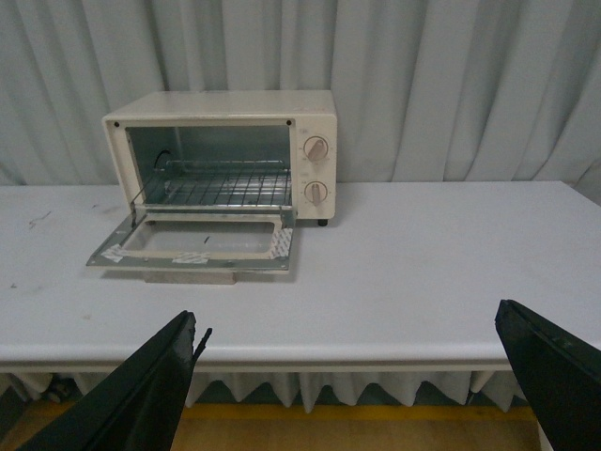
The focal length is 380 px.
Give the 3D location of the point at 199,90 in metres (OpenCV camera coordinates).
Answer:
(-0.191, -0.263, 0.702)

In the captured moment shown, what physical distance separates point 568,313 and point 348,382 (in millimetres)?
566

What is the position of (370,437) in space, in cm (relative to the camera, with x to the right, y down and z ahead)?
(17.9, 53.4, 95.7)

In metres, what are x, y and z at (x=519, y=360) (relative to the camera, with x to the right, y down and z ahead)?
(0.054, 0.032, 0.091)

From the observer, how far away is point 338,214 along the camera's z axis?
0.724 metres

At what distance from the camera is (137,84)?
693mm

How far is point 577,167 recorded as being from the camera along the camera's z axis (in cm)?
77.3

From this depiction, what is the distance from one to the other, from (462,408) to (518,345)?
1.099 metres

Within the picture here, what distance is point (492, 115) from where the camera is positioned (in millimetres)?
717

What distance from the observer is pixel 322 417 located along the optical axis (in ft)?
3.260

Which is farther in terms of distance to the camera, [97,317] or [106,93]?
[106,93]

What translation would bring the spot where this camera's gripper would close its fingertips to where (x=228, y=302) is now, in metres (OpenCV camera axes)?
(-0.105, 0.074, 0.400)

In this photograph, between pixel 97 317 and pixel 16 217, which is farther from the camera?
pixel 16 217

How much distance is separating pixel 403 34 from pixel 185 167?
48.1cm

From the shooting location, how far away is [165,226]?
0.645m

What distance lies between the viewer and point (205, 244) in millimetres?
595

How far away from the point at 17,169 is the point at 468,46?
95.2cm

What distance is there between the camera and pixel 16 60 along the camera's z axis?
686 mm

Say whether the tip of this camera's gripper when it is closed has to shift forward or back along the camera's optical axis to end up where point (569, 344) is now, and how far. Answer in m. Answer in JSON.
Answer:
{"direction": "back", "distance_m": 0.022}

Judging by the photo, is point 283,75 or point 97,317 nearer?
point 97,317

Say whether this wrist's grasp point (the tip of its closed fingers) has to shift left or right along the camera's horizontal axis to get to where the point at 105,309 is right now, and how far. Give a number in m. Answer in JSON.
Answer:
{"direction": "left", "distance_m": 0.266}

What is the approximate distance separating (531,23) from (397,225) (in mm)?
411

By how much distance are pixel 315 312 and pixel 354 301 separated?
0.184 feet

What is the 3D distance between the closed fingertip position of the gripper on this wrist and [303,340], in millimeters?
352

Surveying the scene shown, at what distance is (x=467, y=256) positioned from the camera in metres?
0.587
